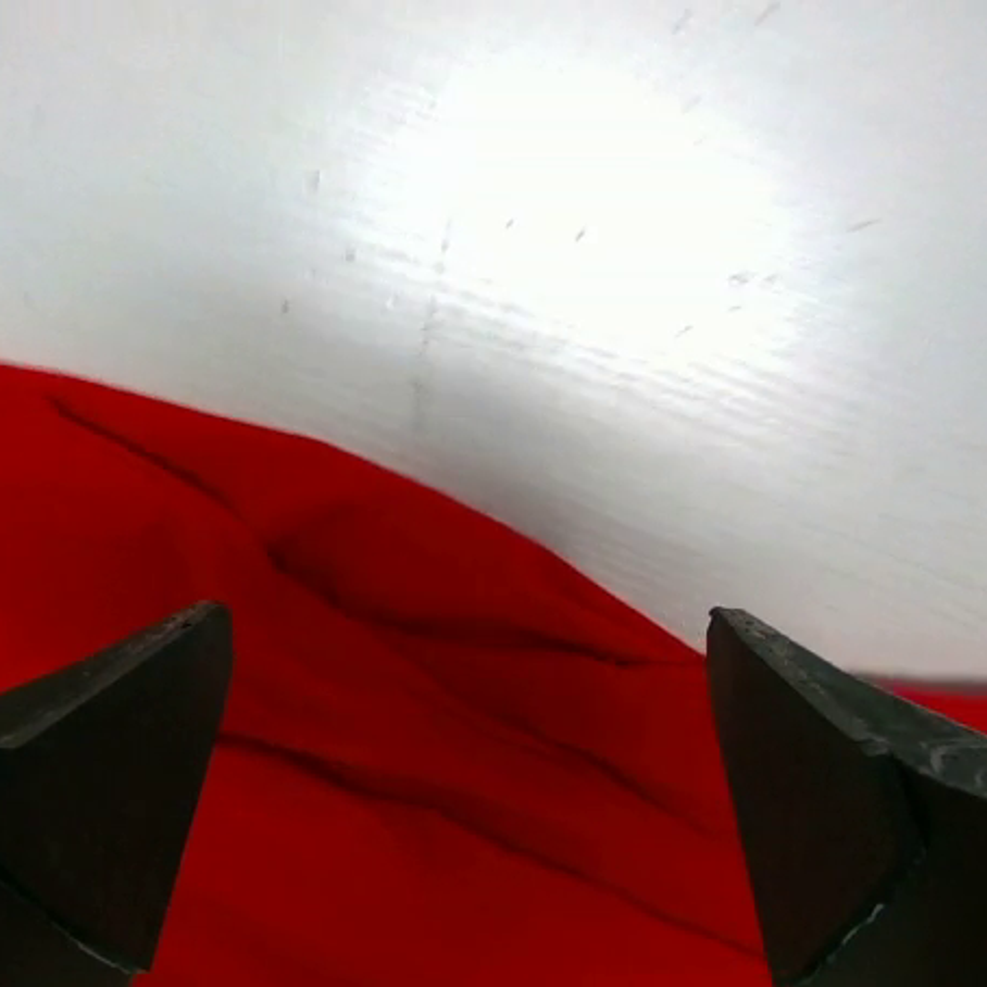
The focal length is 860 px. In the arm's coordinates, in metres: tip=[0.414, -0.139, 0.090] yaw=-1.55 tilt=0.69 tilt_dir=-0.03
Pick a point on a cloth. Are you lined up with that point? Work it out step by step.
Cloth: at (464, 827)
Where the gripper would land if it went straight down: (465, 543)
Error right in the picture ≈ -0.002 m
Error up in the picture ≈ -0.086 m
Picture right, in the arm's axes = (cos(yaw), sin(yaw)) = (cos(-1.55), sin(-1.55)) = (0.021, -1.000)
Picture up, in the arm's axes = (-sin(yaw), cos(yaw)) = (1.000, 0.021)
Move = error right · picture right + error up · picture up = -0.002 · (0.021, -1.000) + (-0.086) · (1.000, 0.021) = (-0.086, 0.000) m
Goal = tip + move = (0.414, -0.139) + (-0.086, 0.000) = (0.328, -0.139) m
Length of the move = √((-0.086)² + 0.000²) = 0.086 m
Lined up (within 0.02 m)? 0.086 ≥ 0.02, so no
